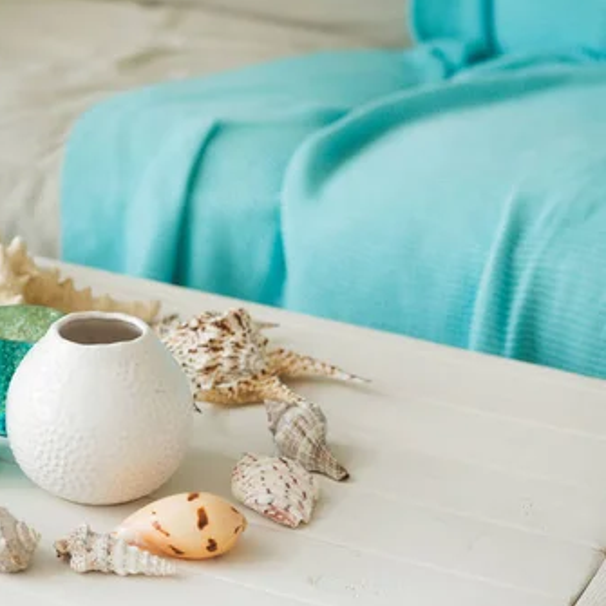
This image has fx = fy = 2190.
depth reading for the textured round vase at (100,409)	122 cm.
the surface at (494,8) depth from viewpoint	196 cm.
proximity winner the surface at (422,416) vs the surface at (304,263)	The surface at (422,416).
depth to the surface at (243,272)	172 cm.
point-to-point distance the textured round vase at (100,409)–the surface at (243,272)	52 cm.
